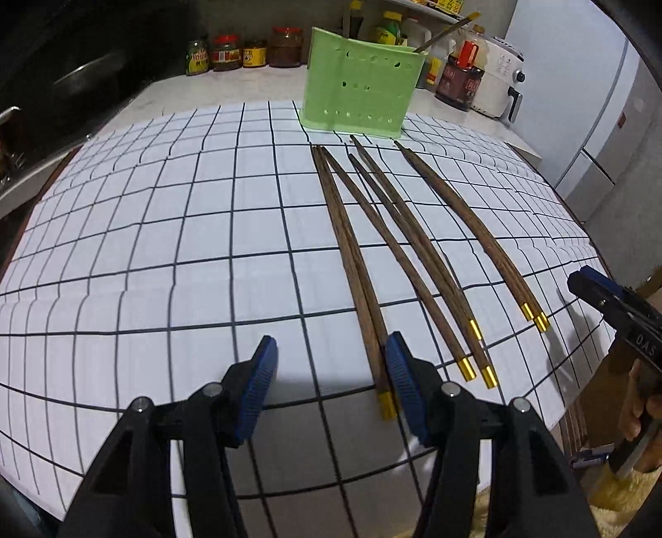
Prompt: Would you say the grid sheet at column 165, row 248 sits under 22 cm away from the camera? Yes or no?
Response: Yes.

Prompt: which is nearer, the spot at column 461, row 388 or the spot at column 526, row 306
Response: The spot at column 461, row 388.

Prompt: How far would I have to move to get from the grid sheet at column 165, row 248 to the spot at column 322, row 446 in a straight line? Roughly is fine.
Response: About 16 cm.

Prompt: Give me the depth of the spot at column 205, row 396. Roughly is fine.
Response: About 7 cm.

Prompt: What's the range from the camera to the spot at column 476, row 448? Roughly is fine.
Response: About 5 cm.

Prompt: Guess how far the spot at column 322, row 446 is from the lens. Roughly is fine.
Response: About 11 cm.

